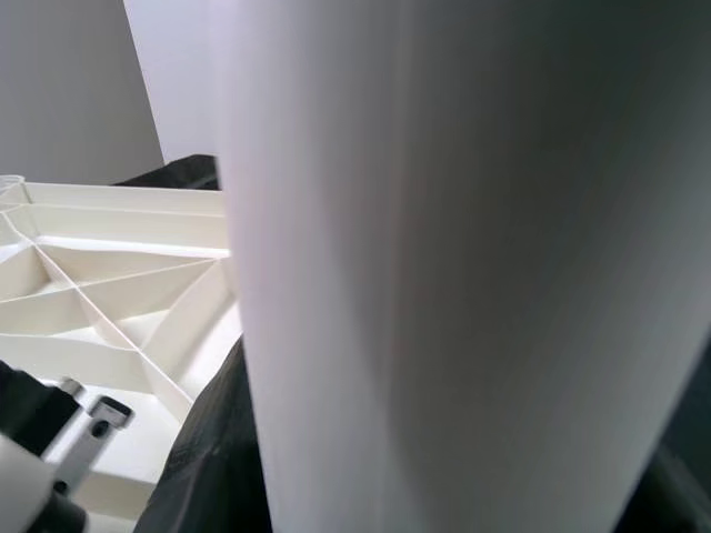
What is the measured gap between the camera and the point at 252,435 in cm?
6.4

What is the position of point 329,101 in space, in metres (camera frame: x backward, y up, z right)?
(-0.042, 0.015, -0.002)

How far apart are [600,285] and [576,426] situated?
0.062 ft

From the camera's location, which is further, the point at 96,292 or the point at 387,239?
the point at 96,292

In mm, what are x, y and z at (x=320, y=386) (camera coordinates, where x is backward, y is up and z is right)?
(-55, -15, -4)

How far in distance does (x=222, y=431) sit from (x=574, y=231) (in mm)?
52

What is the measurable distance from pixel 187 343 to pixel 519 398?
28.7cm

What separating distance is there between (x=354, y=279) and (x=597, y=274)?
25 mm

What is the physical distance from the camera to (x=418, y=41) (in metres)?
0.039

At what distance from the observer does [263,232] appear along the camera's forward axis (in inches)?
2.04

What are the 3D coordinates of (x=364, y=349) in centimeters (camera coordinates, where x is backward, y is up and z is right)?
(-5.1, -1.0, 0.1)

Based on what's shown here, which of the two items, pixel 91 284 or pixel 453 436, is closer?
pixel 453 436

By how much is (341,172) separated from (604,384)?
3.9 cm

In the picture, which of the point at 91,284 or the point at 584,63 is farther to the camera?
the point at 91,284

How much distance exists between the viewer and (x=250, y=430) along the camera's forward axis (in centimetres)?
6.4

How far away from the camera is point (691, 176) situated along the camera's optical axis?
4.4 centimetres

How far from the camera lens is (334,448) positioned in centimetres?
5.8

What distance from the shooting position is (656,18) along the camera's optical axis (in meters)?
0.038

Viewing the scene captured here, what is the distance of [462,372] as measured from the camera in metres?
0.050

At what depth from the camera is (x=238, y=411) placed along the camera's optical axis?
66 mm
